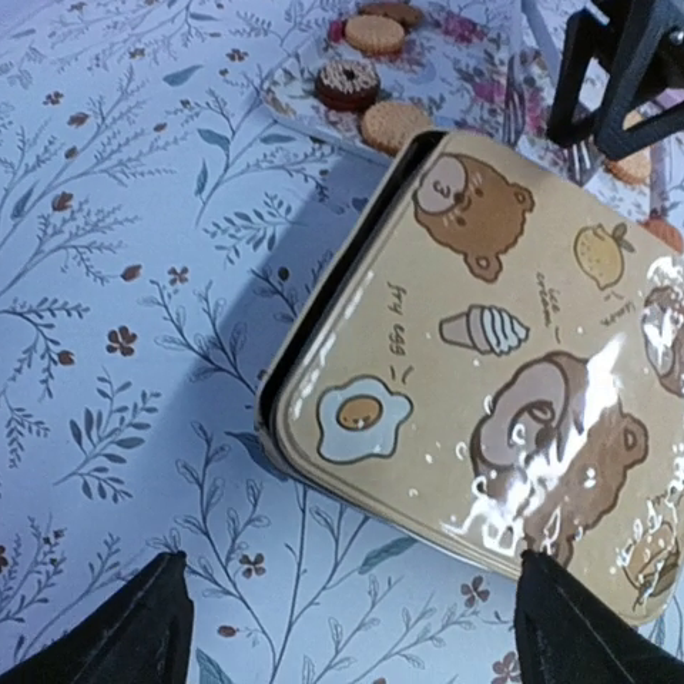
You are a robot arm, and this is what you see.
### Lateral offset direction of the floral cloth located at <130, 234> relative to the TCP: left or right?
Should be left.

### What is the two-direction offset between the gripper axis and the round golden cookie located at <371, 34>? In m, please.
Shift 0.013 m to the right and 0.156 m up.

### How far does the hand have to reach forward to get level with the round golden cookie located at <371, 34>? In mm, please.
334 mm along the approach axis.

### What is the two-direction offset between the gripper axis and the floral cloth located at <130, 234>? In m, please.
The in-plane displacement from the gripper axis to the floral cloth located at <130, 234> amounts to 0.124 m to the left and 0.031 m up.

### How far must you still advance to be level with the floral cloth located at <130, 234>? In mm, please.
Still 184 mm.

